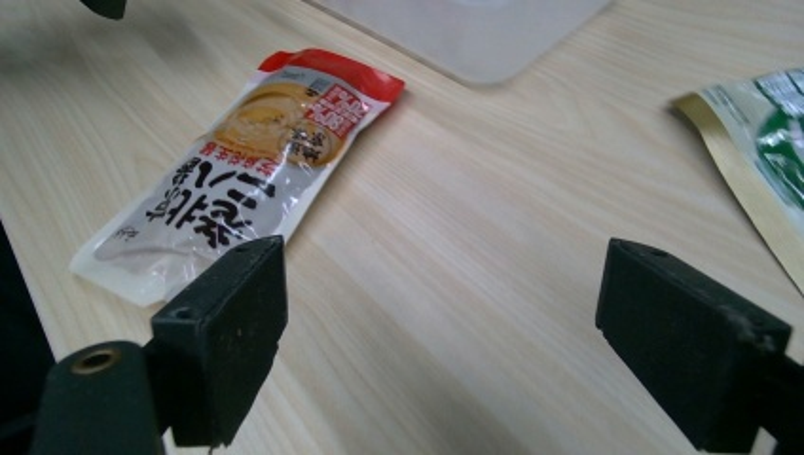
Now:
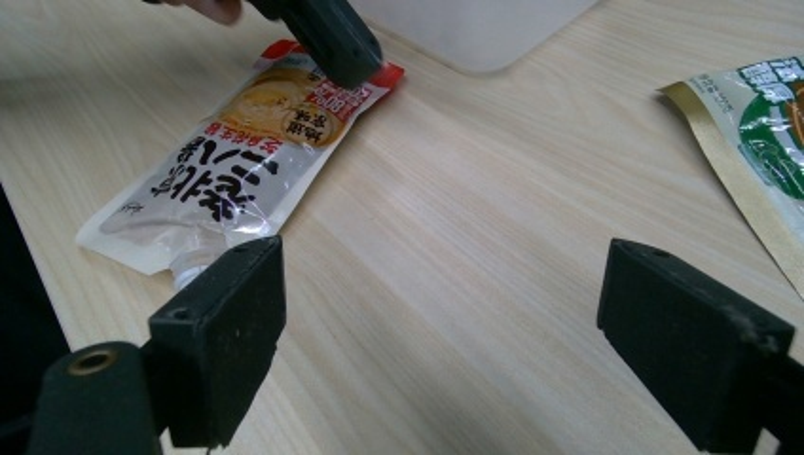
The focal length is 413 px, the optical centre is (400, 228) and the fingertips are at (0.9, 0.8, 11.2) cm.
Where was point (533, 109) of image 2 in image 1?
[539, 122]
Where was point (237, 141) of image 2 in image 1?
[234, 162]
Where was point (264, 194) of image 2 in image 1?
[261, 218]
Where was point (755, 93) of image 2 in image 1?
[772, 106]
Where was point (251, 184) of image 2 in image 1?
[248, 209]
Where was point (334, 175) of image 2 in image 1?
[334, 196]
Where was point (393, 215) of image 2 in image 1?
[394, 238]
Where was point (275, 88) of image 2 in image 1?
[272, 104]
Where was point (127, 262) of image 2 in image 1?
[122, 292]
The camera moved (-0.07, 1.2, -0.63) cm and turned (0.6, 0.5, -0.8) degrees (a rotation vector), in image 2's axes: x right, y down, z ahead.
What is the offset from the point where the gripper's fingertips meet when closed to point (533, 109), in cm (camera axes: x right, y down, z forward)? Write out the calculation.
Match in image 1: (539, 122)
Lens distortion: small
Corrected for the turn = (539, 122) rotated by (-0.6, -0.5, 0.8) degrees = (536, 129)
Shift in y = 129 - 109 = 20 px
Pixels from centre = 129 - 228 = -99 px
Depth = (focal length * move down - pixels from centre * move ahead) / shift = (413 * 1.2 - (-99) * (-0.63)) / 20 = (495.6 - 62.37) / 20 = 433.23 / 20 = 21.7 cm
Right of the camera = (x - centre x) * depth / focal length = (533 - 400) * 21.7 / 413 = 7.0 cm
Down from the camera = (y - centre y) * depth / focal length = (109 - 228) * 21.7 / 413 = -6.3 cm
Offset = (right, down, depth) - fingertips = (7.0, -6.3, 21.7) - (0.9, 0.8, 11.2) = (6.1, -7.1, 10.5) cm
Between the fingers? no
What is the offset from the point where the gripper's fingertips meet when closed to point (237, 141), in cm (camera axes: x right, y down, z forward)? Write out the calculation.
Match in image 1: (234, 162)
Lens distortion: small
Corrected for the turn = (234, 162) rotated by (-0.6, -0.5, 0.8) degrees = (231, 164)
Shift in y = 164 - 141 = 23 px
Pixels from centre = 164 - 228 = -64 px
Depth = (focal length * move down - pixels from centre * move ahead) / shift = (413 * 1.2 - (-64) * (-0.63)) / 23 = (495.6 - 40.32) / 23 = 455.28 / 23 = 19.8 cm
Right of the camera = (x - centre x) * depth / focal length = (237 - 400) * 19.8 / 413 = -7.8 cm
Down from the camera = (y - centre y) * depth / focal length = (141 - 228) * 19.8 / 413 = -4.2 cm
Offset = (right, down, depth) - fingertips = (-7.8, -4.2, 19.8) - (0.9, 0.8, 11.2) = (-8.7, -5.0, 8.6) cm
Between the fingers? no
